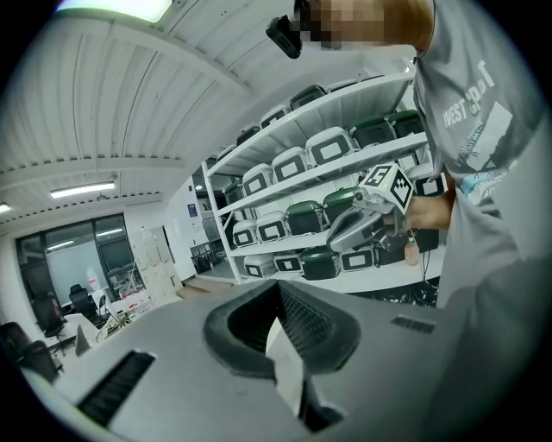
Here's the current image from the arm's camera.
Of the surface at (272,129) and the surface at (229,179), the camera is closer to the surface at (272,129).
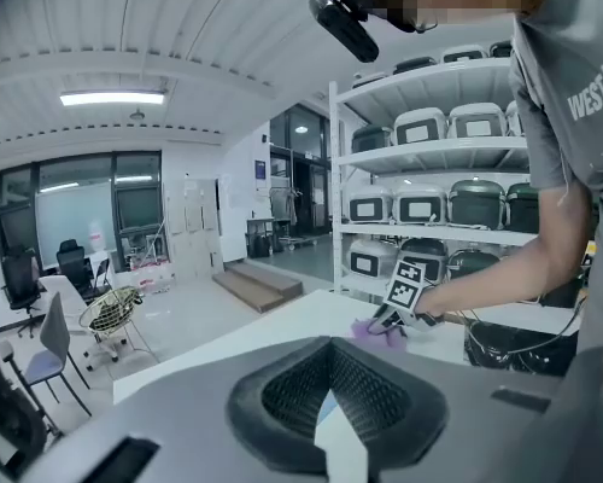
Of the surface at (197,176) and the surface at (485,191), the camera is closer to the surface at (485,191).
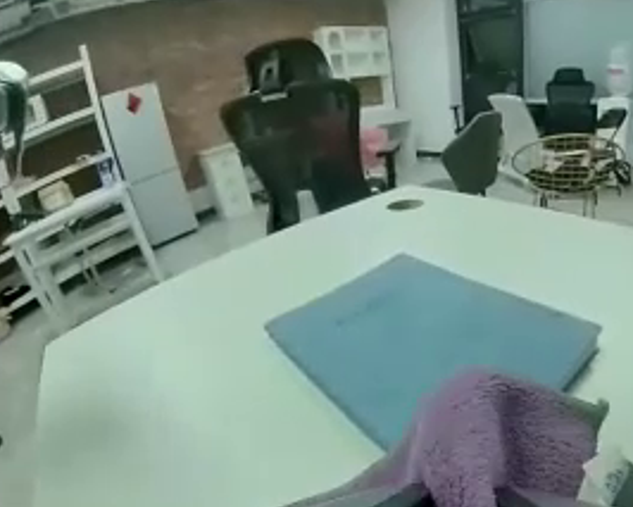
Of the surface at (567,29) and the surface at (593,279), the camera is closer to the surface at (593,279).
